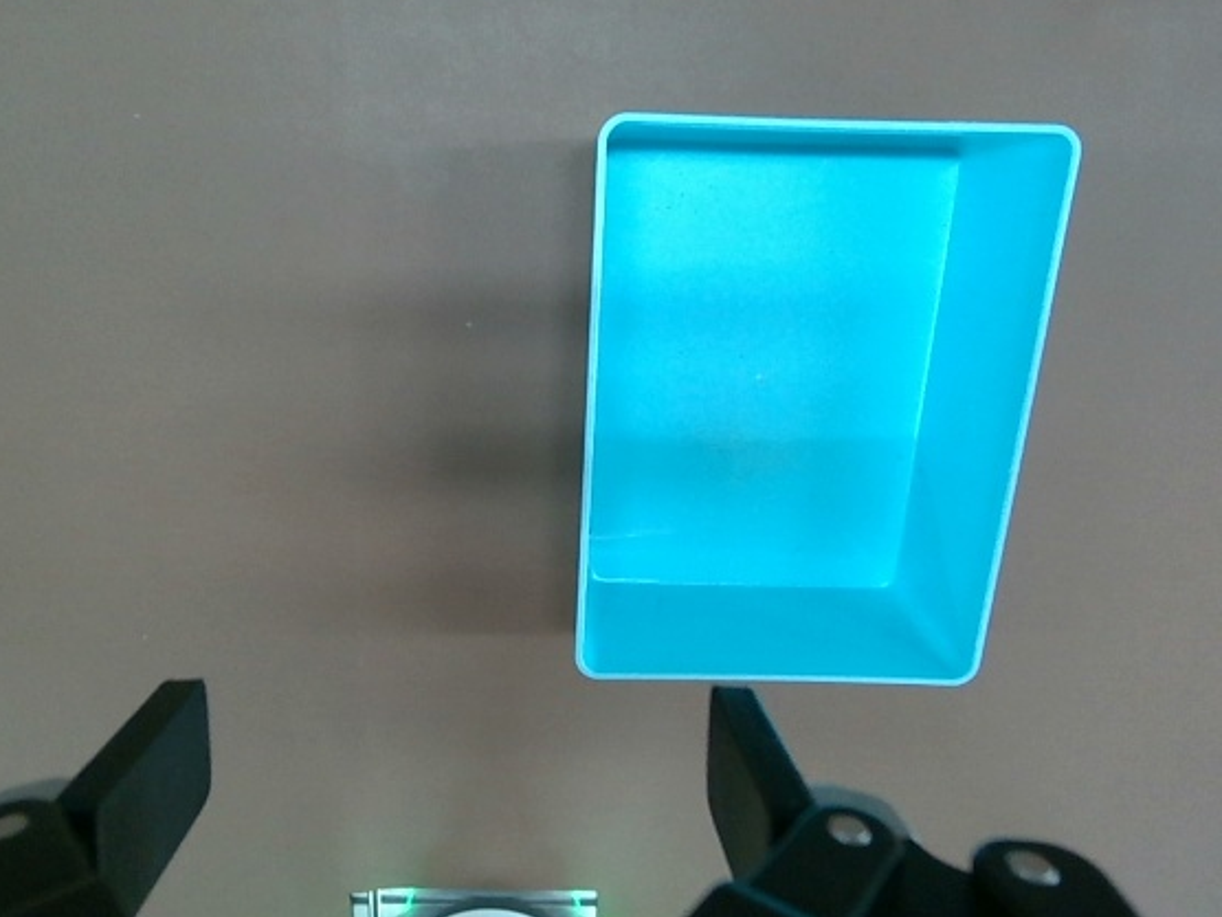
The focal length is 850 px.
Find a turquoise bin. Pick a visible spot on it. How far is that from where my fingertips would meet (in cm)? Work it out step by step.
Where the fingertips would meet: pixel (467, 706), depth ≈ 16.4 cm
Turquoise bin: pixel (823, 293), depth ≈ 54.2 cm
Forward = object depth - fingertip depth = 54.2 - 16.4 = 37.8 cm
Right of the fingertips ≈ 20.2 cm
Down from the fingertips ≈ -12.6 cm
Distance = √(forward² + right² + down²) = √(37.8² + 20.2² + (-12.6)²) = 44.7 cm
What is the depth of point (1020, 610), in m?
0.604
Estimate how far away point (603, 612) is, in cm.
56.7
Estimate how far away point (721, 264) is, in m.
0.537
